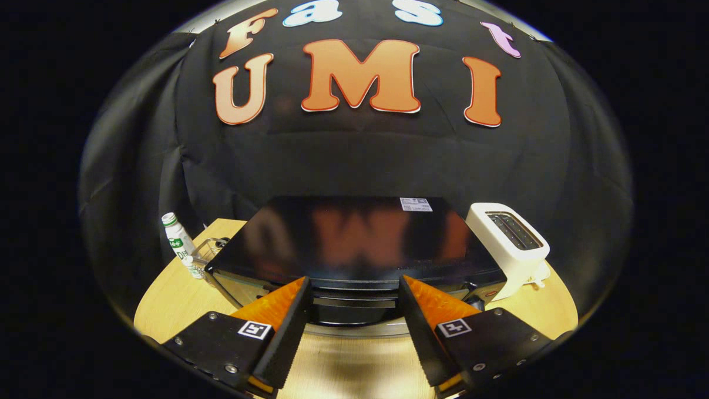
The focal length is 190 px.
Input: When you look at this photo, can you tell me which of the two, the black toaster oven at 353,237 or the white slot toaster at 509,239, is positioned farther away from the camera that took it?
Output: white slot toaster
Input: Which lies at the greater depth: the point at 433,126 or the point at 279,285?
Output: point at 433,126
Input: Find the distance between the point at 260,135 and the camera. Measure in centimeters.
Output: 54.0
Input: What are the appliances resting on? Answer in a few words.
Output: A light wooden table
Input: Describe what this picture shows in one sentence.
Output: A gripper with orange and black fingers faces a glossy black appliance on a wooden table, with a white appliance to the right, a small white and green bottle to the left, and colourful letters on a black curtain behind.
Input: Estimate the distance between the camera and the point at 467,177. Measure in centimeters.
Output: 53.5
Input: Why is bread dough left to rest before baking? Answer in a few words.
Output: So the yeast makes it rise
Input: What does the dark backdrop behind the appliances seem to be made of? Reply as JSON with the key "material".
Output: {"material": "fabric"}
